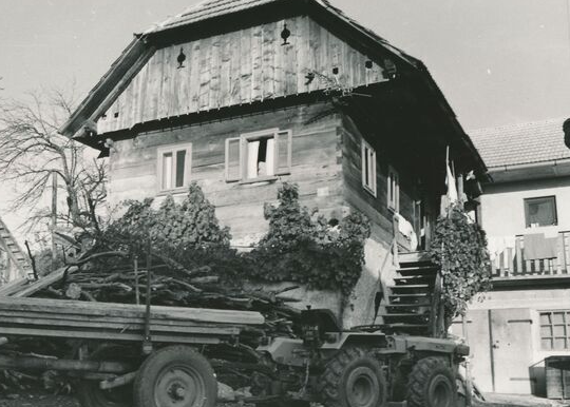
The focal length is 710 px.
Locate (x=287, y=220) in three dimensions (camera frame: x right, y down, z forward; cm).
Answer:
(5, 37, 1489)

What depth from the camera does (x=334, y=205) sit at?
1477 cm

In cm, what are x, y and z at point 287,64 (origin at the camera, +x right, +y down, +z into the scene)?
(6, -317, 1613)

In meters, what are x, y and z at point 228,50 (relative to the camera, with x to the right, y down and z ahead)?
(-1.37, -3.72, 17.06)

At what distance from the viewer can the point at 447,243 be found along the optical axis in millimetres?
16810

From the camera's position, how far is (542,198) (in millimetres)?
25615

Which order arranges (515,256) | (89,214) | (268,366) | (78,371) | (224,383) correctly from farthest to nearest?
(515,256) → (89,214) → (224,383) → (268,366) → (78,371)

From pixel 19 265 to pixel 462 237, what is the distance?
17977mm

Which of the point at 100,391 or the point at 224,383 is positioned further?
the point at 224,383

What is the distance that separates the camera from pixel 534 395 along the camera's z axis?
2104 cm

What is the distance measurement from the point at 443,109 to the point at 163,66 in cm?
704

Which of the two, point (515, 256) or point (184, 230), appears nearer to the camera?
point (184, 230)

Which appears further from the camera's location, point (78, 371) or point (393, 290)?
point (393, 290)

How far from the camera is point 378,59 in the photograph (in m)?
15.1

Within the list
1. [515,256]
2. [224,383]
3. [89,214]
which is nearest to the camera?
[224,383]

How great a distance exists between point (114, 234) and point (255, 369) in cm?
708

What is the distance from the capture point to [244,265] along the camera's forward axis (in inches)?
571

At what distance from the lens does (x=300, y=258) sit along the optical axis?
1420cm

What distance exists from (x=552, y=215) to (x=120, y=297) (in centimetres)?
1875

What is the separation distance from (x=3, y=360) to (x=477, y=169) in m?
18.3

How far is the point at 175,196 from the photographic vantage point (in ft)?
55.6

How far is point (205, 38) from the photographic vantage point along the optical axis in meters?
17.5

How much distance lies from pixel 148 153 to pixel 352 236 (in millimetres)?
6178
